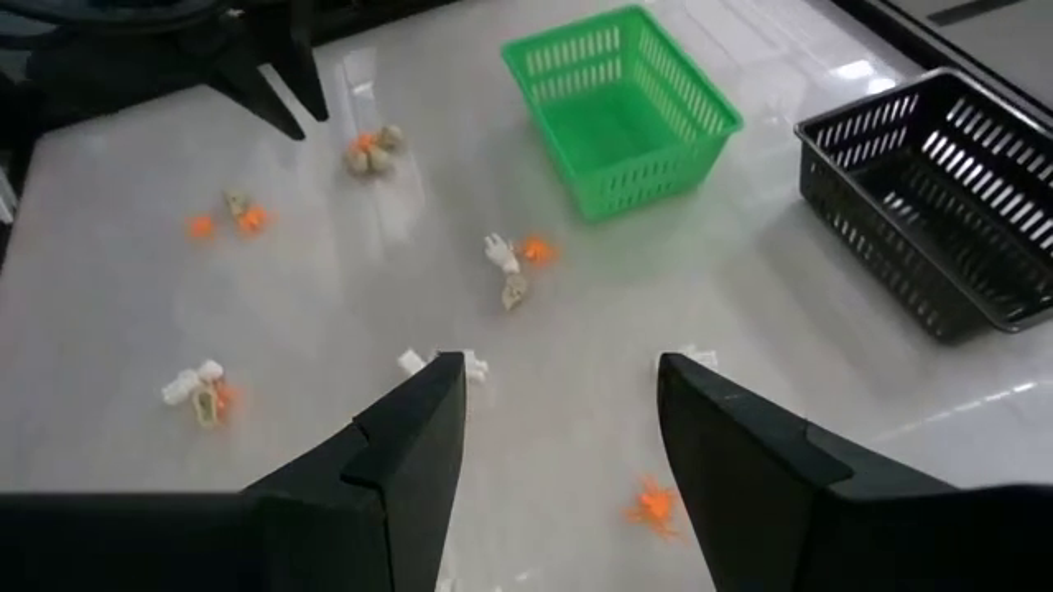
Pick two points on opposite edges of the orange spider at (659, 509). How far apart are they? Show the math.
True size ~ 2.1 cm
Edges: (650, 527), (670, 489)
Size in the image = sqrt((670 - 650)**2 + (527 - 489)**2) = 43 px
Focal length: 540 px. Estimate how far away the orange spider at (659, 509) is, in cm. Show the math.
Depth = focal length * true size / size in the image = 540 * 2.1 / 43 = 26.4 cm
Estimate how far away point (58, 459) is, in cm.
32.1
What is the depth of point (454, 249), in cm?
37.0
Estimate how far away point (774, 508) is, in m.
0.07
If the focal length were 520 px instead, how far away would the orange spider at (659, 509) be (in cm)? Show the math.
Depth = focal length * true size / size in the image = 520 * 2.1 / 43 = 25.4 cm
